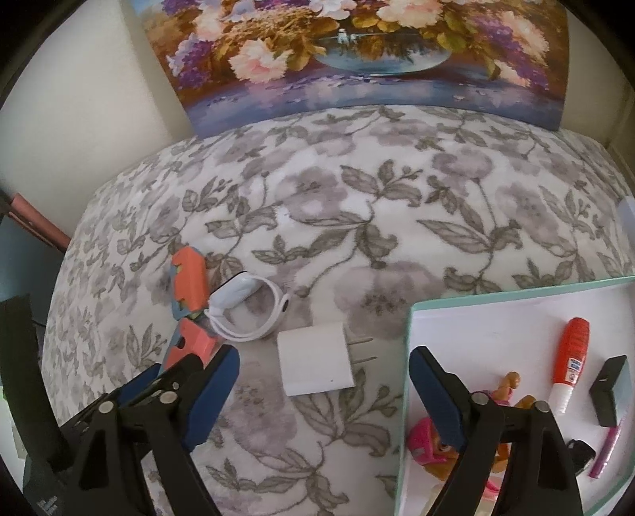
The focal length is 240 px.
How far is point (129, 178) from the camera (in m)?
0.374
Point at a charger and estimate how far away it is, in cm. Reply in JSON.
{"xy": [316, 363], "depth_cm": 13.6}
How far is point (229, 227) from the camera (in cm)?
22.6
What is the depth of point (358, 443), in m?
0.134
